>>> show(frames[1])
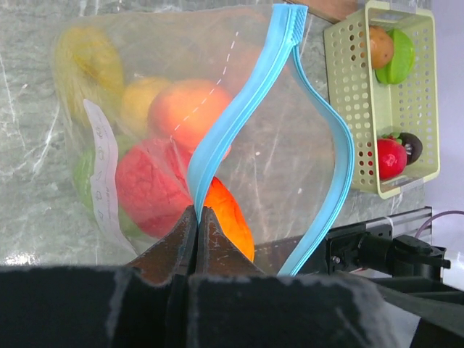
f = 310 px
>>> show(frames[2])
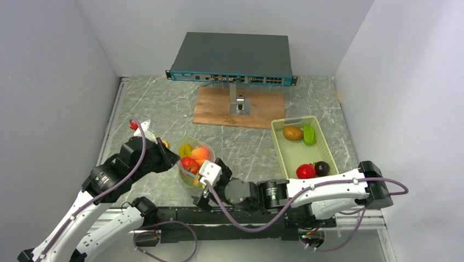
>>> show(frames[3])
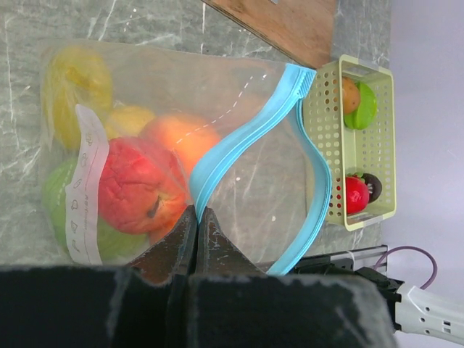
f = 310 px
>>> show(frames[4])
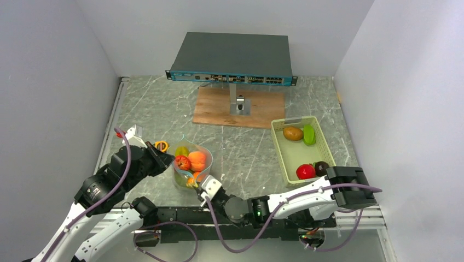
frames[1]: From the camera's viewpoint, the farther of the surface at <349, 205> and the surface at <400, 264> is the surface at <349, 205>.
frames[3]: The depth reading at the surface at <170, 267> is 77 mm.
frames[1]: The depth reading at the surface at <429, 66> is 585 mm.
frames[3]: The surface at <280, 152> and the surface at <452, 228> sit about 471 mm from each other.
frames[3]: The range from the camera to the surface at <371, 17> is 771 mm.
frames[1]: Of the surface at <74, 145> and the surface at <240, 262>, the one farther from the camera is the surface at <74, 145>.
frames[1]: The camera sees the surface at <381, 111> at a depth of 632 mm.
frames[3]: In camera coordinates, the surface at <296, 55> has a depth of 559 mm.
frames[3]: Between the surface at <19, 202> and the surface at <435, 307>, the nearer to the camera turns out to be the surface at <19, 202>.
